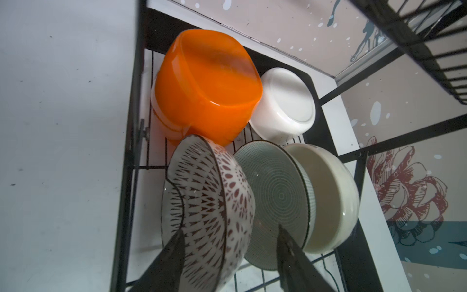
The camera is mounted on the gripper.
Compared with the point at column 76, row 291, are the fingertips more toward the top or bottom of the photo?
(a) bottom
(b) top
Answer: b
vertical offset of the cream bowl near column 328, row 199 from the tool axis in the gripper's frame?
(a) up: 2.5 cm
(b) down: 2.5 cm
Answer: b
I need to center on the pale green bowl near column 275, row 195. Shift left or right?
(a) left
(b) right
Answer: b
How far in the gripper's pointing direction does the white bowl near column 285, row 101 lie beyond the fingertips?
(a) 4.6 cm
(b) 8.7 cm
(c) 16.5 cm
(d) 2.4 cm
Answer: c
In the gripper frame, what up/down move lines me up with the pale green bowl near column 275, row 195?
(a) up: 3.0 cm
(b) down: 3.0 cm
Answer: b
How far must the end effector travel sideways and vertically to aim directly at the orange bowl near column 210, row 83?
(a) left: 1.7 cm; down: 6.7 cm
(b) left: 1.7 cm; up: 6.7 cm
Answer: b
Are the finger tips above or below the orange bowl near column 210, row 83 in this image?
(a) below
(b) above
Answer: a
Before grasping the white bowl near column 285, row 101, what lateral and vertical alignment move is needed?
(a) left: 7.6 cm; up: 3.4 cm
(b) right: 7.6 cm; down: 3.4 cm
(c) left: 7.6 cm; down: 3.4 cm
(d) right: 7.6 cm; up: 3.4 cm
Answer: d
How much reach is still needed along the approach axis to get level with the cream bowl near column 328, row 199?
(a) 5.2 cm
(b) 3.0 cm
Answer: a
